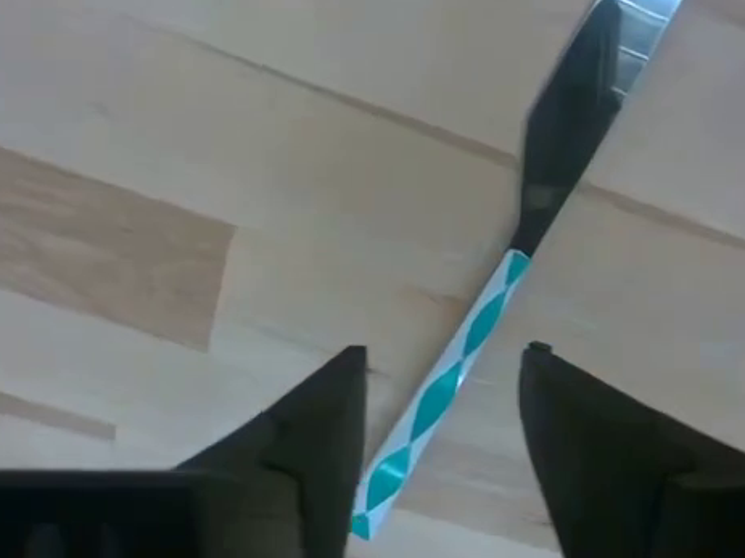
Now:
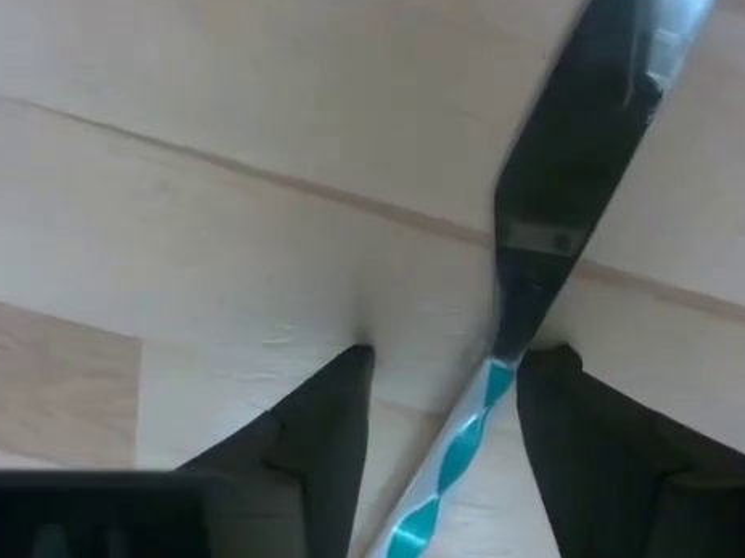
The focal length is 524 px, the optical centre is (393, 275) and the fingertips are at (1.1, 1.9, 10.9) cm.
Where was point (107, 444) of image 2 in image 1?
[190, 319]
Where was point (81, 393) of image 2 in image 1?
[178, 272]
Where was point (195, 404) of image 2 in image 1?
[274, 284]
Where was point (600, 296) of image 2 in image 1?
[592, 208]
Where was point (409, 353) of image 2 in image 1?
[444, 246]
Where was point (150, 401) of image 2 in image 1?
[233, 282]
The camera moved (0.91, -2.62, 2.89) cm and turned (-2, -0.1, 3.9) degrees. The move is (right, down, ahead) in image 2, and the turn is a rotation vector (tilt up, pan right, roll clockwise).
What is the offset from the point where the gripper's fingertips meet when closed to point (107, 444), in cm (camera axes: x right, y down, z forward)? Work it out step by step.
Match in image 1: (190, 319)
Lens distortion: small
With the camera's turn undone = (190, 319) rotated by (2, 0.1, -3.9) degrees = (194, 314)
Disparity in y = 314 - 444 = -130 px
Pixels from centre = 314 - 275 = 39 px
Depth = (focal length * move down - pixels from centre * move ahead) / disparity = (524 * (-2.62) - 39 * 2.89) / (-130) = (-1372.88 - 112.71) / (-130) = -1485.59 / (-130) = 11.4 cm
Right of the camera = (x - centre x) * depth / focal length = (107 - 393) * 11.4 / 524 = -6.2 cm
Down from the camera = (y - centre y) * depth / focal length = (444 - 275) * 11.4 / 524 = 3.7 cm
From the fingertips = (right, down, depth) - fingertips = (-6.2, 3.7, 11.4) - (1.1, 1.9, 10.9) = (-7.3, 1.8, 0.5) cm
If I closed now, would that point be between the fingertips? no
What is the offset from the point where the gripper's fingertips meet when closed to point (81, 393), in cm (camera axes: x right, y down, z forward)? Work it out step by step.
Match in image 1: (178, 272)
Lens distortion: small
With the camera's turn undone = (178, 272) rotated by (2, 0.1, -3.9) degrees = (179, 268)
Disparity in y = 268 - 393 = -125 px
Pixels from centre = 268 - 275 = -7 px
Depth = (focal length * move down - pixels from centre * move ahead) / disparity = (524 * (-2.62) - (-7) * 2.89) / (-125) = (-1372.88 - (-20.23)) / (-125) = -1352.65 / (-125) = 10.8 cm
Right of the camera = (x - centre x) * depth / focal length = (81 - 393) * 10.8 / 524 = -6.4 cm
Down from the camera = (y - centre y) * depth / focal length = (393 - 275) * 10.8 / 524 = 2.4 cm
From the fingertips = (right, down, depth) - fingertips = (-6.4, 2.4, 10.8) - (1.1, 1.9, 10.9) = (-7.5, 0.5, -0.1) cm
If I closed now, would that point be between the fingertips? no
